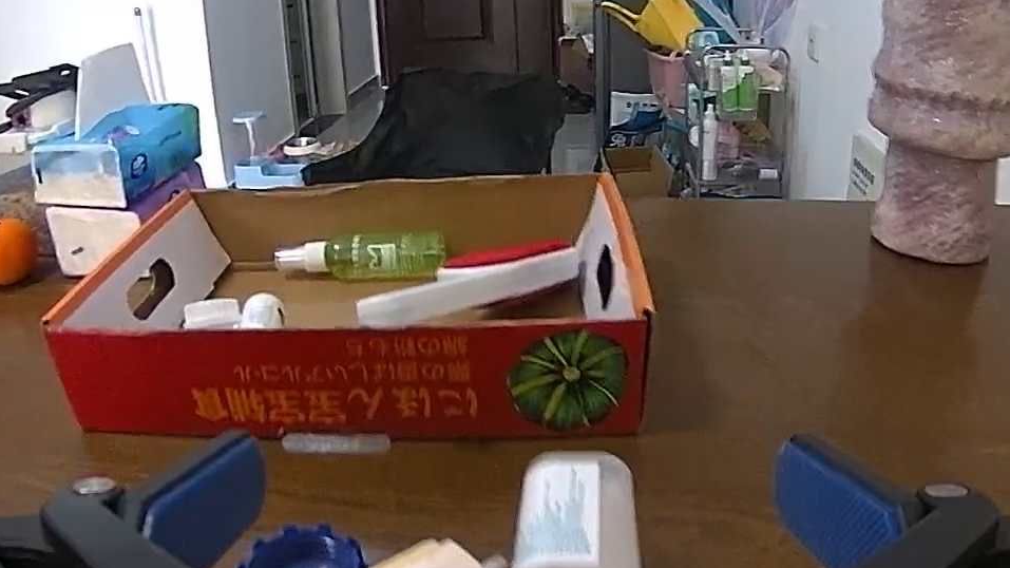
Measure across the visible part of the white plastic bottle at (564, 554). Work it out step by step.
Physical span ≈ 4.1 cm
Endpoints: (514, 554), (639, 554)
Span in the image = 639 - 514 = 125 px
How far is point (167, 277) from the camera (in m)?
0.520
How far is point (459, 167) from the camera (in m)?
1.907
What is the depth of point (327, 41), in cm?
406.8
